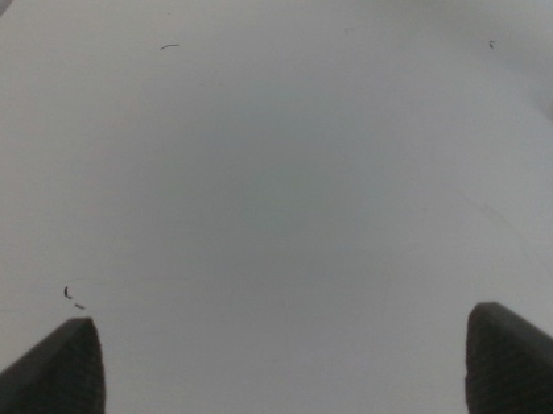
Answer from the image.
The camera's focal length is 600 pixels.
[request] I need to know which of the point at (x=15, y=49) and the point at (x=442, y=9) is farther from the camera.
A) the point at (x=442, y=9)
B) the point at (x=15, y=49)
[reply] A
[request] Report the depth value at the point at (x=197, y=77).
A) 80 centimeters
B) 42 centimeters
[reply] B
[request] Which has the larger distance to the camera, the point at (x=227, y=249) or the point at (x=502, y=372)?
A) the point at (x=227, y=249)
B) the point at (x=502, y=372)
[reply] A
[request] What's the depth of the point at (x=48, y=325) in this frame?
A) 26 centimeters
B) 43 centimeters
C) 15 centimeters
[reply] A
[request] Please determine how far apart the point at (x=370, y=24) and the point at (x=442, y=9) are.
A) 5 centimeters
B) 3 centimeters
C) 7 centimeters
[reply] C
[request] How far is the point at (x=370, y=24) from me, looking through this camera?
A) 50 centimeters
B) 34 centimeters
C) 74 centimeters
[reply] A
